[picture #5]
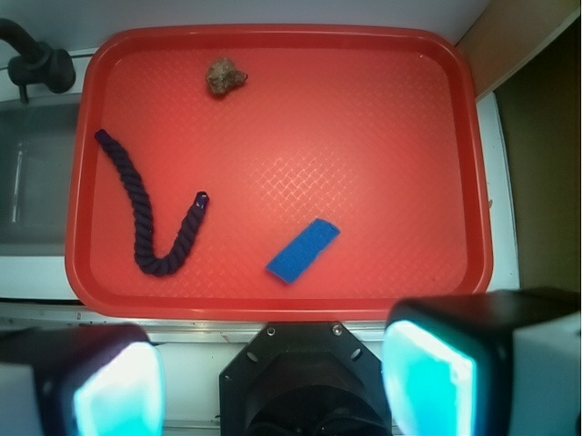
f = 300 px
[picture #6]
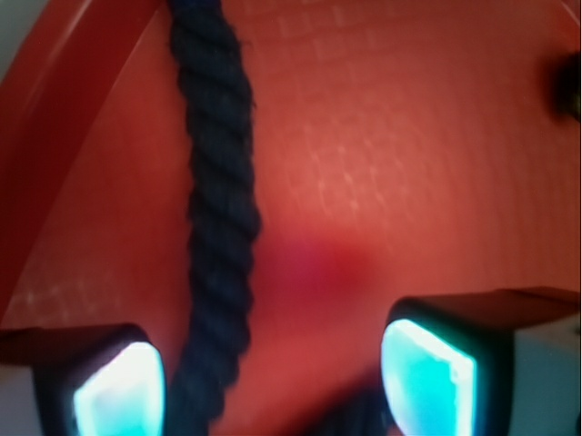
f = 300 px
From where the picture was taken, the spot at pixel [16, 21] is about 72 mm away.
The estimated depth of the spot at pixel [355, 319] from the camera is 96 mm.
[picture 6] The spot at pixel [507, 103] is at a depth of 90 mm.
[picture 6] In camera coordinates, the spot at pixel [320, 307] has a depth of 94 mm.
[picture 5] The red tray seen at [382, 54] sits 309 mm from the camera.
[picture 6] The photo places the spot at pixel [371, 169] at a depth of 89 mm.
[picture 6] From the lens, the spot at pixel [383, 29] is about 83 mm away.
